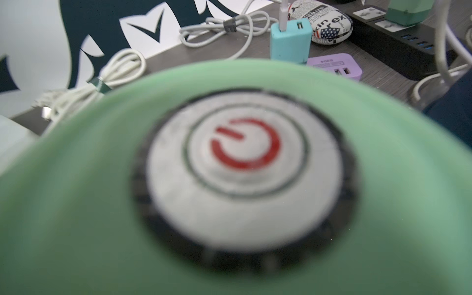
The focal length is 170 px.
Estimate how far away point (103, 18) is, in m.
0.336
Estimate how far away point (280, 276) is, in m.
0.085
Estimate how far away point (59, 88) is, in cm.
35.5
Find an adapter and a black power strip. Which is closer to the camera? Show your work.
Adapter: at (290, 42), depth ≈ 17.1 cm
Black power strip: at (402, 46), depth ≈ 20.1 cm
Depths: 17.1 < 20.1
Answer: adapter
